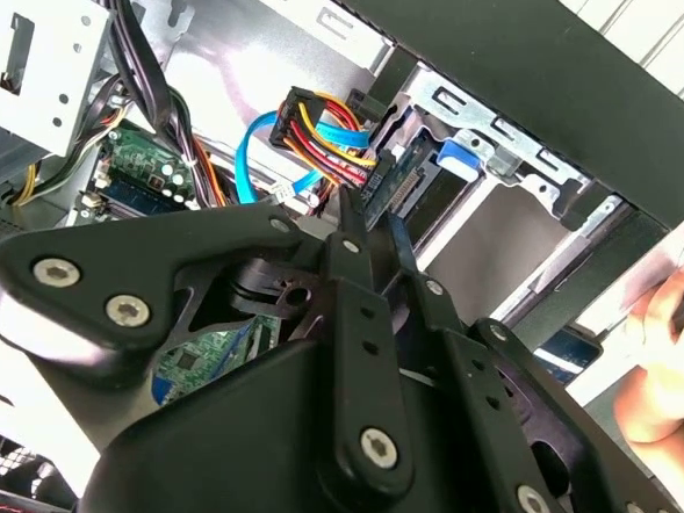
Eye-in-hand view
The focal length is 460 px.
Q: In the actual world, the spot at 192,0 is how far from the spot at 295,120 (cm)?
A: Roughly 17.9 cm.
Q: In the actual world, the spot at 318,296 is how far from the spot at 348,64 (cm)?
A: Roughly 25.0 cm.
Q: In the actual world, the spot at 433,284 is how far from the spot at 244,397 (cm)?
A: Roughly 7.4 cm.
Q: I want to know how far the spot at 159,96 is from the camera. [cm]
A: Roughly 20.9 cm.
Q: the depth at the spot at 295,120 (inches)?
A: Roughly 6.9 in.
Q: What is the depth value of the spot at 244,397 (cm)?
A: Roughly 7.0 cm.
